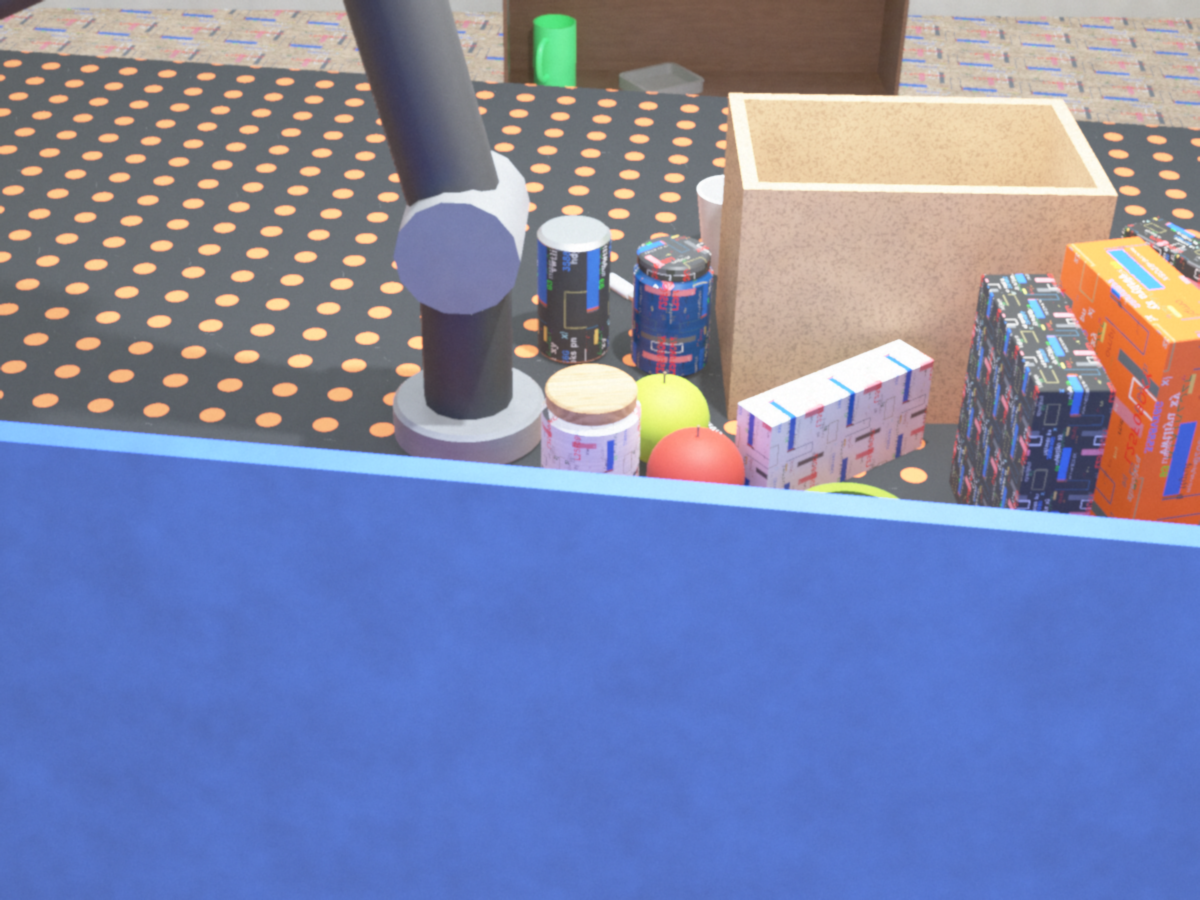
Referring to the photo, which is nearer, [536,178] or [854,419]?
[854,419]

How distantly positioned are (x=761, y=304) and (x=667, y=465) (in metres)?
0.187

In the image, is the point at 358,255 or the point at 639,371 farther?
the point at 358,255

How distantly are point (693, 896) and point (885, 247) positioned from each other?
56.1 centimetres

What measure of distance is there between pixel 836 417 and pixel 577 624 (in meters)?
0.429

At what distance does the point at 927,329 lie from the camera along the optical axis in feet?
4.762

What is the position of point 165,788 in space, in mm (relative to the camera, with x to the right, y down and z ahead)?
(-289, 226, 1148)

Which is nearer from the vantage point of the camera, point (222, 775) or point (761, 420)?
point (222, 775)

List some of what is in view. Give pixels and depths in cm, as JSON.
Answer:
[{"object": "box", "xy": [1030, 403], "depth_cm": 119.7}]

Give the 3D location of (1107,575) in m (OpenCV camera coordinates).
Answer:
(0.282, 0.070, 0.957)

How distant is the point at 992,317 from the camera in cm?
129.2

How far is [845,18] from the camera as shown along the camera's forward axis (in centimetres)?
297.6

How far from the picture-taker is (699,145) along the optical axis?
1992 millimetres

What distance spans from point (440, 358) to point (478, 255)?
0.372 ft

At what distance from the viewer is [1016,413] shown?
48.46 inches

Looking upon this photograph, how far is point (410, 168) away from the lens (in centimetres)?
131.1

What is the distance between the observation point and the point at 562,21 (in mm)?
2925

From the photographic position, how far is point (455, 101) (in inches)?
50.66
